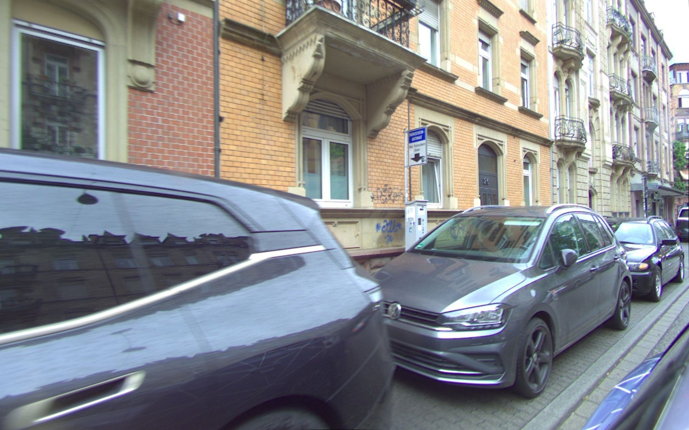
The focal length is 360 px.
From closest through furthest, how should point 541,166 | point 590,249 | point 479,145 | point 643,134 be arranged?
point 590,249
point 479,145
point 541,166
point 643,134

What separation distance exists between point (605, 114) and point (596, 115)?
605mm

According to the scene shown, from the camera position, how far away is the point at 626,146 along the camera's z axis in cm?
2152

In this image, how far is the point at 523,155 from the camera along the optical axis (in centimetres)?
1208

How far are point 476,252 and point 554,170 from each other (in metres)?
10.9

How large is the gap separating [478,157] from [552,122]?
433 cm

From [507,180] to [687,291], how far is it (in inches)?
218

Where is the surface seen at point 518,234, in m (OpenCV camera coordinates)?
(2.78, 0.36, 5.56)

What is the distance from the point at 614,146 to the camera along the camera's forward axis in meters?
18.8

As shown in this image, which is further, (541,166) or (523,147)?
(541,166)

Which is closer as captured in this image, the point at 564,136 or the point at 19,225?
the point at 19,225

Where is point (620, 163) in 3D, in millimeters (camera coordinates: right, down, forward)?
(15469, -2512, 19629)

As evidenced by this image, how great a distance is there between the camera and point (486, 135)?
34.5 ft

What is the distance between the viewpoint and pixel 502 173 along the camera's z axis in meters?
11.2

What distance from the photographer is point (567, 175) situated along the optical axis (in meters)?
14.7

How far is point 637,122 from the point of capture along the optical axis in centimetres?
2304

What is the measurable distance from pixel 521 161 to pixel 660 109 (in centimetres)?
2239

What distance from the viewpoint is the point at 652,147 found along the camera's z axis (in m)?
26.2

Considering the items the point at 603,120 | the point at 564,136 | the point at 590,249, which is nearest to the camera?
the point at 590,249

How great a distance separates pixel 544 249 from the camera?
3.34m

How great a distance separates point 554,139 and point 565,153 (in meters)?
1.38

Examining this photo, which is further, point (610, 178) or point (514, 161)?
point (610, 178)

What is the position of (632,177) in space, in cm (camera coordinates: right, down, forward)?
(1772, -197, 2159)
